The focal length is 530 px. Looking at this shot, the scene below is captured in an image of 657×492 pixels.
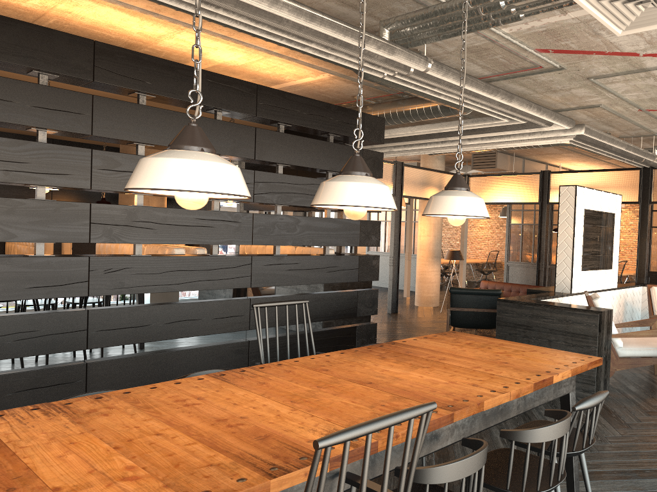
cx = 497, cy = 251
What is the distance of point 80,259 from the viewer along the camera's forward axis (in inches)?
150

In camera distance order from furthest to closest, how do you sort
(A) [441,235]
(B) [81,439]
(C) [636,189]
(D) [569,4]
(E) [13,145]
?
1. (A) [441,235]
2. (C) [636,189]
3. (E) [13,145]
4. (D) [569,4]
5. (B) [81,439]

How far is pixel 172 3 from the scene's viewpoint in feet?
10.0

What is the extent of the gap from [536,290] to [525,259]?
4.98 metres

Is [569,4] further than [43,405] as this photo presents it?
Yes

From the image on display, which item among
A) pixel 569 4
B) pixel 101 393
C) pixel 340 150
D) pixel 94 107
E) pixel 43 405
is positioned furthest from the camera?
pixel 340 150

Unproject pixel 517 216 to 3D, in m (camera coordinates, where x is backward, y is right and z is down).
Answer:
(-11.72, 0.43, -0.76)

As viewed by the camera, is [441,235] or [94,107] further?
[441,235]

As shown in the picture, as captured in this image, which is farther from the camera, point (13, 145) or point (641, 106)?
point (641, 106)

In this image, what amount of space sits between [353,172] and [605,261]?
5.29m

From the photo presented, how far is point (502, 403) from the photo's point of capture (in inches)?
89.4

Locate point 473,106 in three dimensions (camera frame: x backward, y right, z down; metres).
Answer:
(-5.25, -0.25, -1.43)

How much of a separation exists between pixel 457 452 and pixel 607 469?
0.99 m

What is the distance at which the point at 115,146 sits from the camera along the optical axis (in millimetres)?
8761

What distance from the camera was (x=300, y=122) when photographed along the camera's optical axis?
5.15 meters

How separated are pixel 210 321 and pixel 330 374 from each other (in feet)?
8.77

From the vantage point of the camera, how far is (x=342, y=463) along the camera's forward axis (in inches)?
45.6

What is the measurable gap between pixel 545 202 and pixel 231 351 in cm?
651

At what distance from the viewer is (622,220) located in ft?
46.6

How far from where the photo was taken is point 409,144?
780 cm

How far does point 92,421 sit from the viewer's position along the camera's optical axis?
178 cm

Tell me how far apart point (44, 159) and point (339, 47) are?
2.13m

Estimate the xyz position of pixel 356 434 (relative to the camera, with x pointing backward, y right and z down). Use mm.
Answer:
(-1158, -306, 397)
